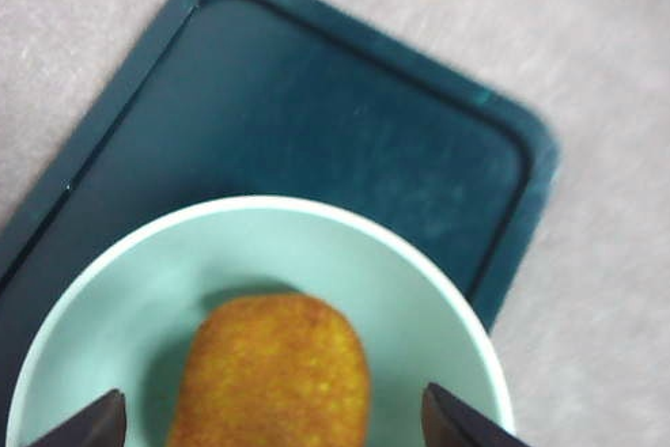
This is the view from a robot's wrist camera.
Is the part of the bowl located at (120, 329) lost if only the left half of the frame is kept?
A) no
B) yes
A
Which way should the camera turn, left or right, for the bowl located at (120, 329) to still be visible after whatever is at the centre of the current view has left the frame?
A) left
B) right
A
